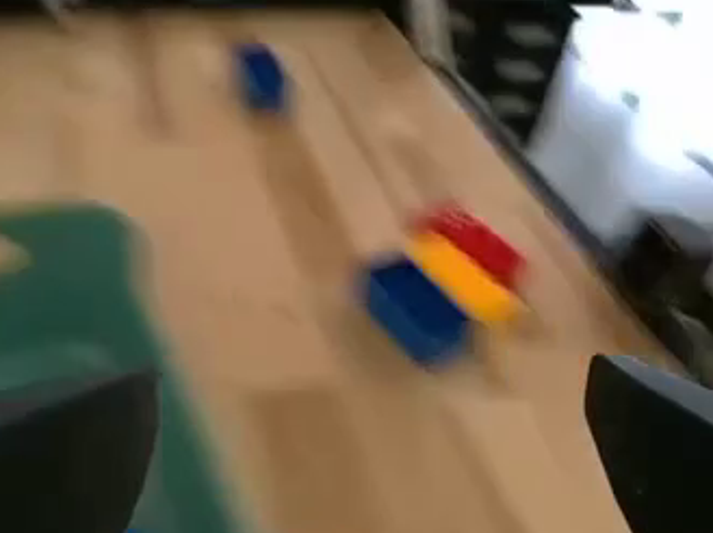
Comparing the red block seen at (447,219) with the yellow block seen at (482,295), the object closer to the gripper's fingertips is the yellow block.
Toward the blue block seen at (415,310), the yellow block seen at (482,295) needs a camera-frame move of 37 mm to the left, 8 mm down and 6 mm back.
